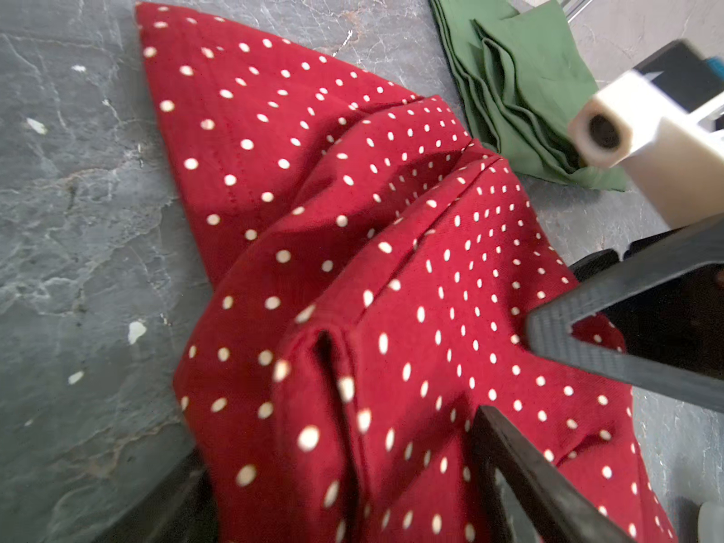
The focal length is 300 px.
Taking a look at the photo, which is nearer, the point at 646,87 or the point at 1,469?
the point at 1,469

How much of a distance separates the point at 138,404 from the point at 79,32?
12.8cm

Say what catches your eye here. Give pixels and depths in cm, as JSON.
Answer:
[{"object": "dark green skirt", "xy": [526, 85], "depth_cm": 26.0}]

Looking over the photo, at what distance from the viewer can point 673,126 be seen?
12.6 centimetres

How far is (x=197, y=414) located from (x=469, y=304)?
101 mm

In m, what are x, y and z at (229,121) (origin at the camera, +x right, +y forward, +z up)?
(-0.050, 0.113, 0.053)

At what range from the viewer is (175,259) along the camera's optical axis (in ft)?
0.34

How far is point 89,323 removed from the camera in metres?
0.09

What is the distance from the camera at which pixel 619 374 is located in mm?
111

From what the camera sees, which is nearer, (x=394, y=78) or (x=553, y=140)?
(x=394, y=78)

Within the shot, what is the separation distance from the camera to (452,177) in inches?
5.54

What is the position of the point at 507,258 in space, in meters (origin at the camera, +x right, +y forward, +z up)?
(0.073, 0.151, 0.006)

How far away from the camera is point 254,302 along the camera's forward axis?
0.09 metres

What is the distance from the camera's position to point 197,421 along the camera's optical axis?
79mm

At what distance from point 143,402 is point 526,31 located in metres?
0.41

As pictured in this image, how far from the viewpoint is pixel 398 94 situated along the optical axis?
0.18m

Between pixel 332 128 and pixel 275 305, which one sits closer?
pixel 275 305
